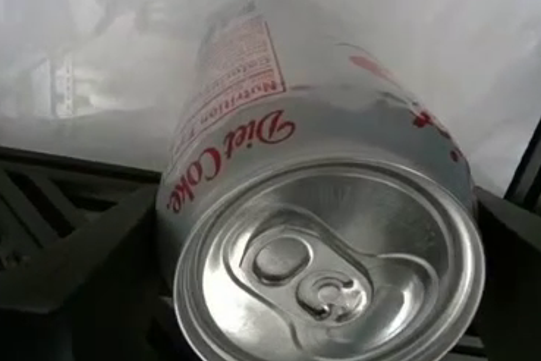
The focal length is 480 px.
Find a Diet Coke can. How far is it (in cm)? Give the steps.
Position in the image: (317, 226)
Edges: (160, 190), (474, 190)
Apparent span = 474 - 160 = 314 px
Physical span ≈ 5.3 cm
Distance from the camera = focal length × physical span / apparent span = 480 × 5.3 / 314 = 8.1 cm
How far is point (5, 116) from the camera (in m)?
0.200
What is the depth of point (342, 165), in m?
0.070
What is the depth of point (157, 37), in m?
0.187
